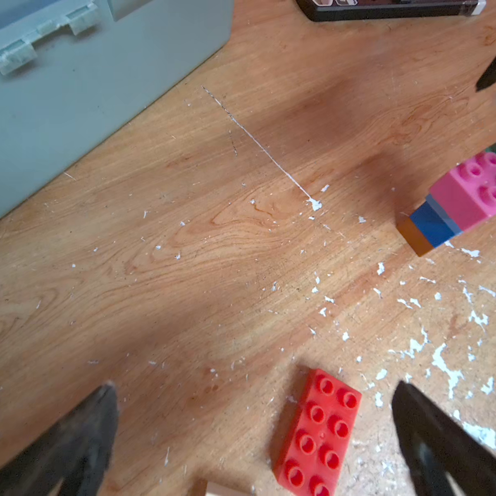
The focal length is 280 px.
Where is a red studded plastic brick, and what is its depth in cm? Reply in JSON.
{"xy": [317, 441], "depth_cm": 16.8}
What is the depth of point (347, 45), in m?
0.359
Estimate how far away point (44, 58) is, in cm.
17.1
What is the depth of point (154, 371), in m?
0.191
